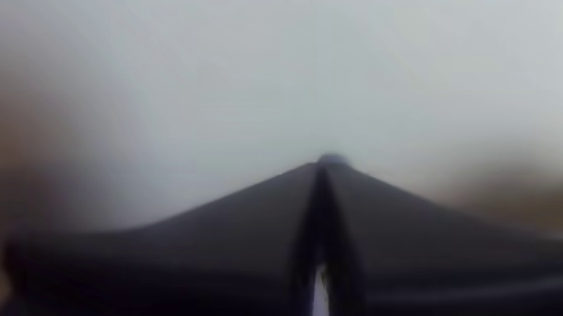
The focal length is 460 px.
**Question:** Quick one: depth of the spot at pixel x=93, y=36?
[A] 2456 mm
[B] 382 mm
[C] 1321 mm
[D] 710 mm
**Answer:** [B] 382 mm

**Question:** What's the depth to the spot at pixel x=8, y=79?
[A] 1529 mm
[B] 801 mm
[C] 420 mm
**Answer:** [C] 420 mm

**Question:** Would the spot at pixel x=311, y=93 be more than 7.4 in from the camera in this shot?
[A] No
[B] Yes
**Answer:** [B] Yes

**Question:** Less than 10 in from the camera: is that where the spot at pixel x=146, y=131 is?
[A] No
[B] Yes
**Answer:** [A] No

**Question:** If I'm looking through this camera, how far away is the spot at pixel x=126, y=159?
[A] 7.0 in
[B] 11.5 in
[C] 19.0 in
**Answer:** [C] 19.0 in

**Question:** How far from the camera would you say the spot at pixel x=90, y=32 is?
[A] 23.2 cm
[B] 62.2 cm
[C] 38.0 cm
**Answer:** [C] 38.0 cm

